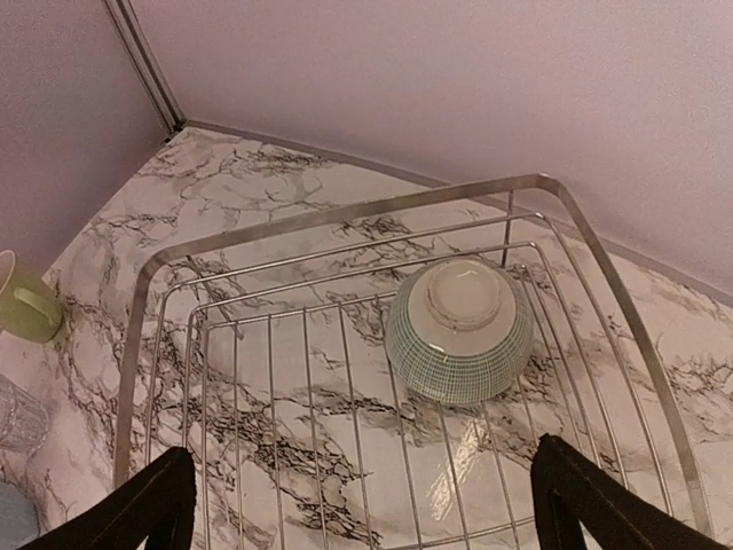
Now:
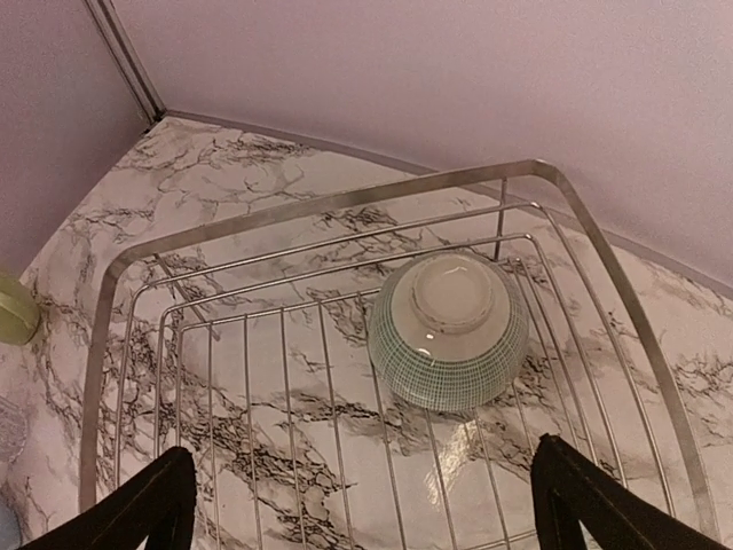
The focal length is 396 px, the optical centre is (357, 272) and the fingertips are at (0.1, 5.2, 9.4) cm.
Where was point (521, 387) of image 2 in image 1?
[526, 384]
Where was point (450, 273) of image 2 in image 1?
[462, 276]
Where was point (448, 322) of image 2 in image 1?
[460, 319]
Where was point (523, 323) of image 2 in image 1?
[528, 324]
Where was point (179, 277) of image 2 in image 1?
[202, 280]
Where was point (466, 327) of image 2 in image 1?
[476, 324]
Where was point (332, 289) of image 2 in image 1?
[350, 292]
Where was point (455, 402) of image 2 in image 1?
[465, 395]
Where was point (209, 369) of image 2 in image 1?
[234, 366]
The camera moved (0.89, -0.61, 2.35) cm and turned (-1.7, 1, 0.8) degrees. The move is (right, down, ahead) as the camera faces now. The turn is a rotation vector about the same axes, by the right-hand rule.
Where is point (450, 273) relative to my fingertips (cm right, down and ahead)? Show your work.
Match in image 1: (462, 276)
Lens distortion: small
Corrected for the turn = (462, 276) rotated by (1.7, -1, -0.8) degrees = (455, 263)
Parallax in y = 263 - 273 = -10 px
Pixels from centre = 263 - 272 = -9 px
Depth = (focal length * move down - pixels from centre * move ahead) / parallax = (396 * (-0.61) - (-9) * 2.35) / (-10) = (-241.56 - (-21.15)) / (-10) = -220.41 / (-10) = 22.0 cm
Right of the camera = (x - centre x) * depth / focal length = (450 - 357) * 22.0 / 396 = 5.2 cm
Down from the camera = (y - centre y) * depth / focal length = (273 - 272) * 22.0 / 396 = 0.1 cm
From the fingertips = (right, down, depth) - fingertips = (5.2, 0.1, 22.0) - (0.1, 5.2, 9.4) = (5.1, -5.1, 12.6) cm
Between the fingers? no
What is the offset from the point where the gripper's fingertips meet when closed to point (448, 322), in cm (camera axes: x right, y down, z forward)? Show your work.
Match in image 1: (460, 319)
Lens distortion: small
Corrected for the turn = (460, 319) rotated by (1.7, -1, -0.8) degrees = (453, 306)
Parallax in y = 306 - 322 = -16 px
Pixels from centre = 306 - 272 = 34 px
Depth = (focal length * move down - pixels from centre * move ahead) / parallax = (396 * (-0.61) - 34 * 2.35) / (-16) = (-241.56 - 79.9) / (-16) = -321.46 / (-16) = 20.1 cm
Right of the camera = (x - centre x) * depth / focal length = (448 - 357) * 20.1 / 396 = 4.6 cm
Down from the camera = (y - centre y) * depth / focal length = (322 - 272) * 20.1 / 396 = 2.5 cm
From the fingertips = (right, down, depth) - fingertips = (4.6, 2.5, 20.1) - (0.1, 5.2, 9.4) = (4.5, -2.7, 10.7) cm
Between the fingers? no
